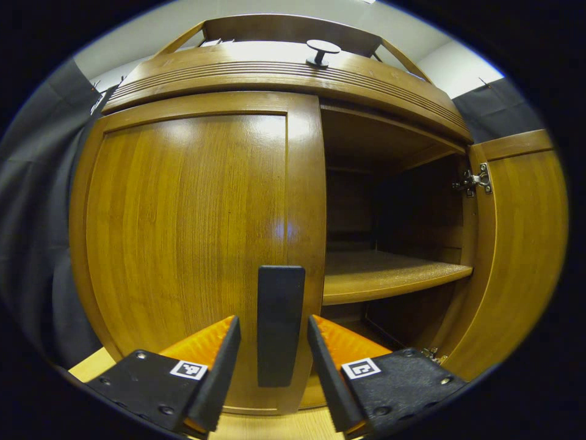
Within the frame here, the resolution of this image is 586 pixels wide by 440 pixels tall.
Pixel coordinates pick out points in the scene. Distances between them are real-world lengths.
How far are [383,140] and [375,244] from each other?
36.5 cm

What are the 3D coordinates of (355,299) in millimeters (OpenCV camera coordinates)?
(65, 90, 177)

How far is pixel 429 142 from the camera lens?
21.6 centimetres

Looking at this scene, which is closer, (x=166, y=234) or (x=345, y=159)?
(x=166, y=234)

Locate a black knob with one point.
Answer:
(320, 52)

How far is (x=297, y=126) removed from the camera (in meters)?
0.160

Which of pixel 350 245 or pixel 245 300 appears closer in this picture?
pixel 245 300

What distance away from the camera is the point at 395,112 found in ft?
0.596

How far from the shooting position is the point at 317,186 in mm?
161

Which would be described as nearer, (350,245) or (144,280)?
(144,280)

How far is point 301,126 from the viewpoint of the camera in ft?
0.526

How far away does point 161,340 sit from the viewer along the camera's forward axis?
0.127 metres

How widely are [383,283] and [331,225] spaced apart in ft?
1.071

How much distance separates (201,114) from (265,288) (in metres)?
0.179

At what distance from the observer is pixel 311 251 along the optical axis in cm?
15.7

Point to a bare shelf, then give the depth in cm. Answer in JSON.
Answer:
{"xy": [392, 277], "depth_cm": 22.4}

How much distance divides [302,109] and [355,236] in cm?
44.3

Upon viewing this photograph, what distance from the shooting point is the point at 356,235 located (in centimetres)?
53.4

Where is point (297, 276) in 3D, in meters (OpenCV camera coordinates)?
(0.003, 0.041, 0.121)
